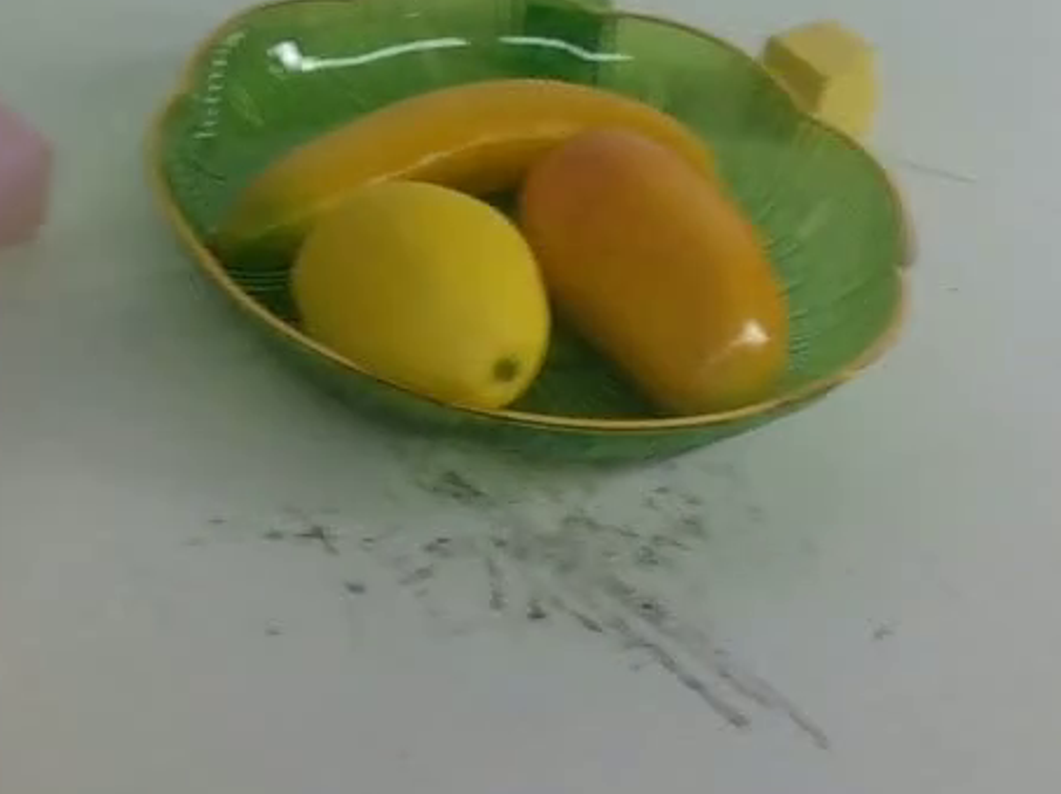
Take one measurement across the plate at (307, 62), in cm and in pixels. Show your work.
Actual span ≈ 24.2 cm
Opposite edges: (150, 125), (902, 313)
Span in pixels = sqrt((902 - 150)^2 + (313 - 125)^2) = 775 px
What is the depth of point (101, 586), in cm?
53.9
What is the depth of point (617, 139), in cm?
66.2
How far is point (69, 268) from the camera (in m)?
0.649
